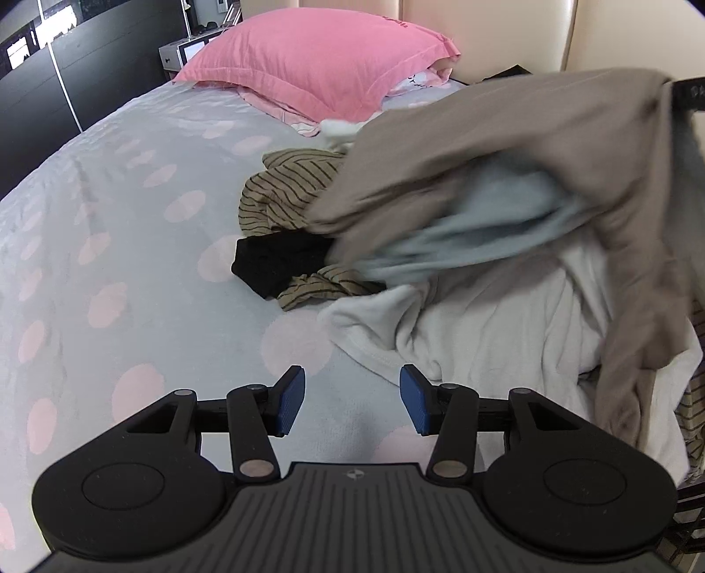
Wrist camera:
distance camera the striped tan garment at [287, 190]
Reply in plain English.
Close to 0.379 m.
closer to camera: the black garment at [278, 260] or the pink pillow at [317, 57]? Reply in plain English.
The black garment is nearer the lens.
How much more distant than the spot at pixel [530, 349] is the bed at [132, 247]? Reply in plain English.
The gap is 0.180 m.
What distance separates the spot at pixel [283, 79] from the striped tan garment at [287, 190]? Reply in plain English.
Close to 0.390 m.
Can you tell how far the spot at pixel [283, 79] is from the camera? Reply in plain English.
Somewhere near 0.577 m.
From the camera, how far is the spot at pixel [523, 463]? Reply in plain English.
Somewhere near 0.058 m.
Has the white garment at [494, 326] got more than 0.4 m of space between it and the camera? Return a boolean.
False
